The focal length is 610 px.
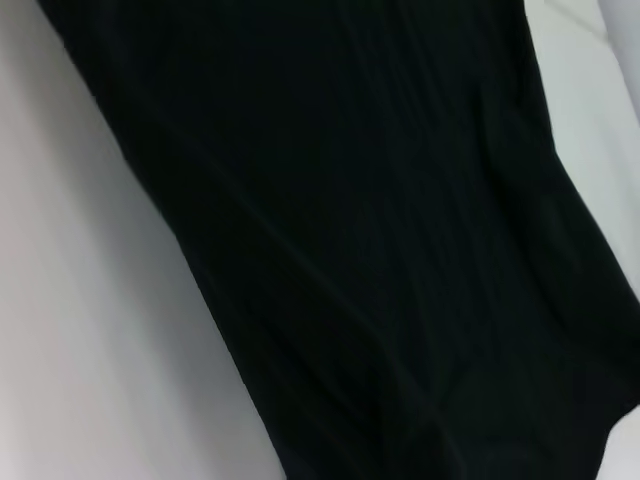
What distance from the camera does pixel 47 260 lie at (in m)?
0.193

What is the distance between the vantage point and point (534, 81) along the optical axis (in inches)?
20.38

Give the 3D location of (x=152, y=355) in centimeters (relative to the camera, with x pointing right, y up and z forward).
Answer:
(-5.5, -3.9, 21.1)

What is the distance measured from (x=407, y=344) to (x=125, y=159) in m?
0.175

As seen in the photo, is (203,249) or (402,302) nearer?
(203,249)

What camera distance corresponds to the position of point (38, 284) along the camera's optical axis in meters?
0.189

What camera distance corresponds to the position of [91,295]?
201 millimetres

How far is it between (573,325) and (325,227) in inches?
10.25

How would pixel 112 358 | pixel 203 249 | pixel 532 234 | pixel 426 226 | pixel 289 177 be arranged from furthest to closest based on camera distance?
pixel 532 234 > pixel 426 226 > pixel 289 177 > pixel 203 249 > pixel 112 358

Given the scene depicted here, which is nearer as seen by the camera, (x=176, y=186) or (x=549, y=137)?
(x=176, y=186)

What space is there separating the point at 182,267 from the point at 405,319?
141mm

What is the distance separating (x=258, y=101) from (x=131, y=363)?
0.448ft

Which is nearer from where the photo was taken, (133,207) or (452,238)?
(133,207)

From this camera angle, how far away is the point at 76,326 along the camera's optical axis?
194 millimetres

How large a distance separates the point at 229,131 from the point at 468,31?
0.281 meters

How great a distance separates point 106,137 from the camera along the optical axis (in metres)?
0.222

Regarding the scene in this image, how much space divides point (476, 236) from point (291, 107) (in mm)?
168

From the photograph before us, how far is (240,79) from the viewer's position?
277 mm

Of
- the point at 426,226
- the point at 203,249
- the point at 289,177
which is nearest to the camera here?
the point at 203,249

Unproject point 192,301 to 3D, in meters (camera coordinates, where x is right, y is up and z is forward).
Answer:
(-0.045, -0.022, 0.229)

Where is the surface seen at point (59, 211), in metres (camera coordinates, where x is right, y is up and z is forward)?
(-0.083, 0.010, 0.201)

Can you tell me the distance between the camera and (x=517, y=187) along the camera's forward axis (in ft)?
1.484

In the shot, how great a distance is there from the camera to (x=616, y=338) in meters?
0.474
